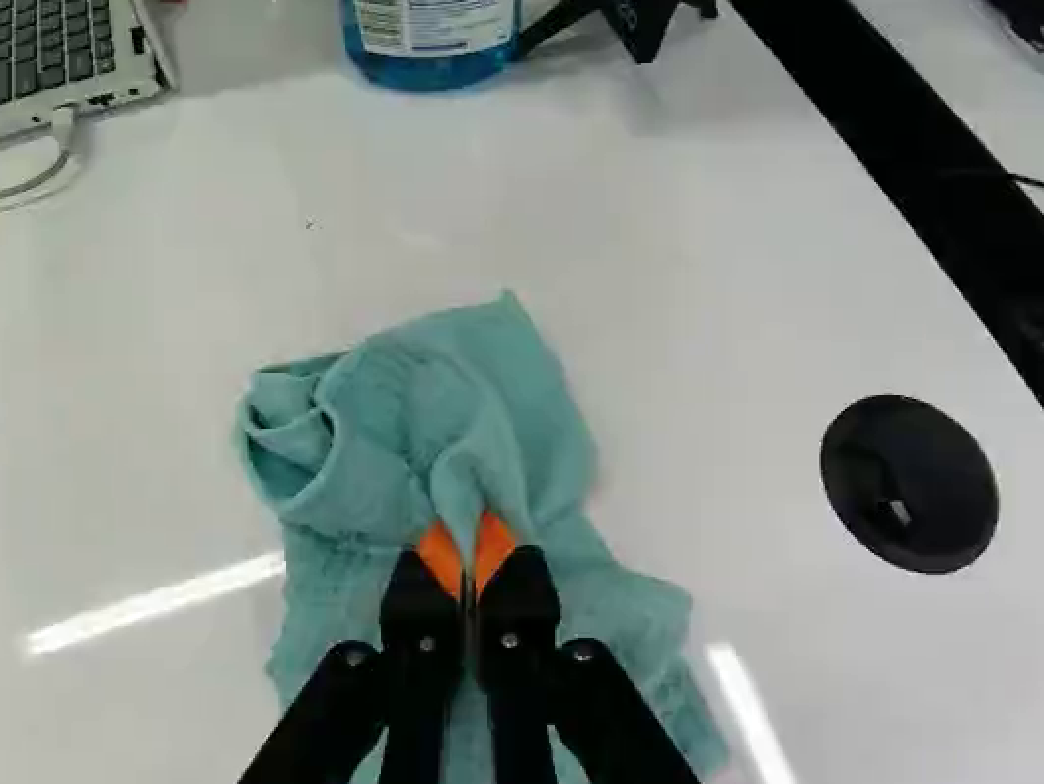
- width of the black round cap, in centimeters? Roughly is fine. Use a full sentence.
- A gripper closing on the black round cap needs an opening of about 9 centimeters.
